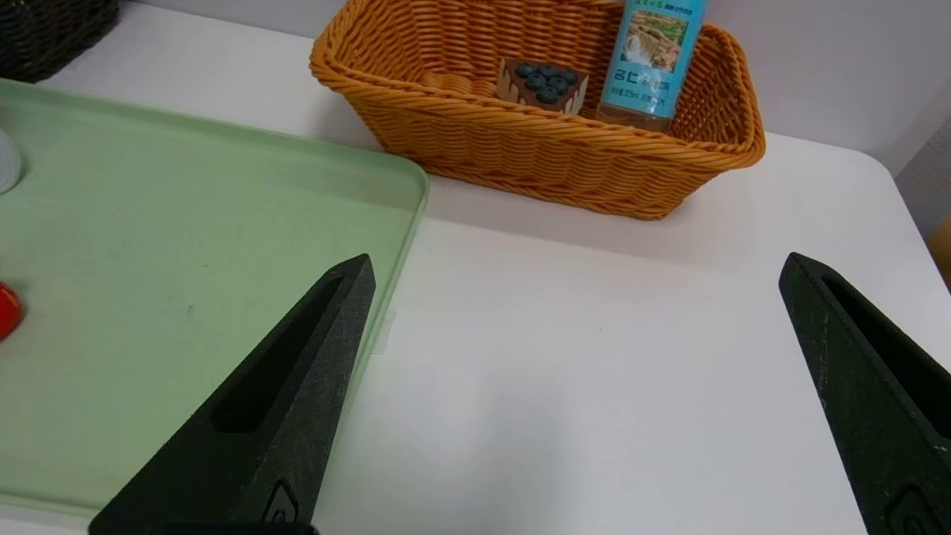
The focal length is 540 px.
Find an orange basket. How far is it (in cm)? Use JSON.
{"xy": [410, 49], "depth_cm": 44.7}
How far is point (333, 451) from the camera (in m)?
0.26
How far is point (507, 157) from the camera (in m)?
0.36
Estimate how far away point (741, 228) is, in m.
0.42
